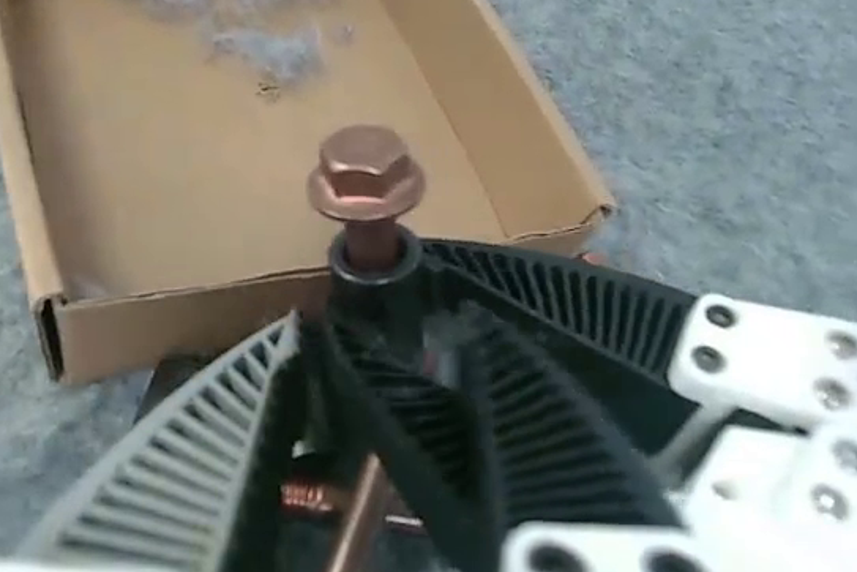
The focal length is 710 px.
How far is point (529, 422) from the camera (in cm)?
9.5
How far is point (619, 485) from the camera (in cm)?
8.4
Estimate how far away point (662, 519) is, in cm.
7.9
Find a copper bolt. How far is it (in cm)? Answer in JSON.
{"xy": [368, 182], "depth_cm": 11.0}
